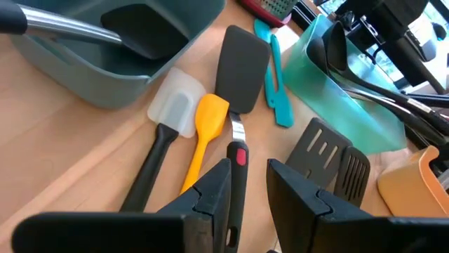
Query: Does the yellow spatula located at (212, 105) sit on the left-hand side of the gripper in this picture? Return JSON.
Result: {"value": true}
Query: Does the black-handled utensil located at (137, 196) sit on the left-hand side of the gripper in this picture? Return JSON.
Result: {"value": true}
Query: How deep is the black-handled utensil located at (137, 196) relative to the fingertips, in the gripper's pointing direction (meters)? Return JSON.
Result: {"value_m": 0.075}
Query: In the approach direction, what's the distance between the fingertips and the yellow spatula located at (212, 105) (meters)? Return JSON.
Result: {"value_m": 0.186}
